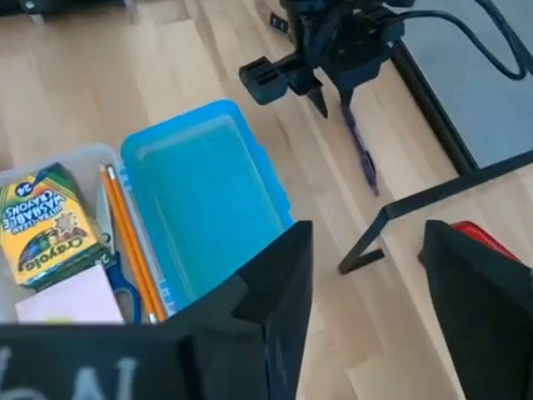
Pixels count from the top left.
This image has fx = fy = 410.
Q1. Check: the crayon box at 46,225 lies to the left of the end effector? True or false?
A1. true

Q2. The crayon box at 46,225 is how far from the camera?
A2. Roughly 37.0 cm from the viewpoint.

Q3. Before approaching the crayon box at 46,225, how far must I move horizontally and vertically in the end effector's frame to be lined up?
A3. Go 26.4 cm left and 11.6 cm down.

